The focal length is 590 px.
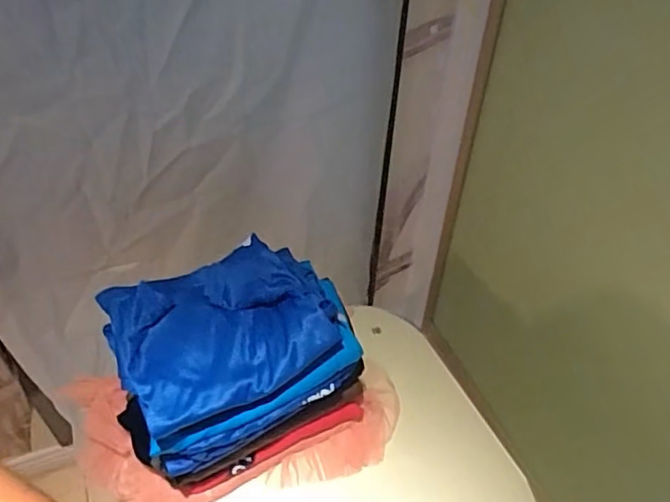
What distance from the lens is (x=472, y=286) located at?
58.94 inches

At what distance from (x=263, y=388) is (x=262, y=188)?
53.7 centimetres

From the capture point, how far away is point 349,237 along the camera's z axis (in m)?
1.31

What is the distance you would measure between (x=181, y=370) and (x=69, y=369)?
630 millimetres

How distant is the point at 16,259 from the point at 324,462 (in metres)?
0.65

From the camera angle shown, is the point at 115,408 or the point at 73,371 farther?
the point at 73,371

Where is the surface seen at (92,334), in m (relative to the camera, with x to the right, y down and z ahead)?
(-0.491, 0.170, 1.202)

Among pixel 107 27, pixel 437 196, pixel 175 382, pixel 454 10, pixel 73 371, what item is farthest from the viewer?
pixel 437 196

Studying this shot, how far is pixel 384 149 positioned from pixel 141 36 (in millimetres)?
525

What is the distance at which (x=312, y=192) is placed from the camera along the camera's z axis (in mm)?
1212

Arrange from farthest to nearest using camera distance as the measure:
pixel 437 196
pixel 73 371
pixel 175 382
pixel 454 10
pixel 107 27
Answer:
pixel 437 196 > pixel 73 371 > pixel 454 10 > pixel 107 27 > pixel 175 382

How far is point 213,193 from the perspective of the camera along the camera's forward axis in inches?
44.22

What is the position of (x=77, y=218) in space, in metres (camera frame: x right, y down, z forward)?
(-0.456, -0.058, 1.048)

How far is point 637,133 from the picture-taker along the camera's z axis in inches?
47.33

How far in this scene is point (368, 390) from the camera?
101.1 centimetres

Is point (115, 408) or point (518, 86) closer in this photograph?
point (115, 408)

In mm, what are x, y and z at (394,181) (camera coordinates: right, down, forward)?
(137, -161, 1362)

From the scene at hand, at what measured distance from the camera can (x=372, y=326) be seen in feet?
3.69

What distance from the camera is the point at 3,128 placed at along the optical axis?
90.4 cm

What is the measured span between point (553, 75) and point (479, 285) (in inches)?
20.92

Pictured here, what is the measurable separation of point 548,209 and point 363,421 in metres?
0.69

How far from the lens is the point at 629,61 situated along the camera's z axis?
1.14 meters

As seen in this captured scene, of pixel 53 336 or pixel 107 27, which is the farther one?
pixel 53 336
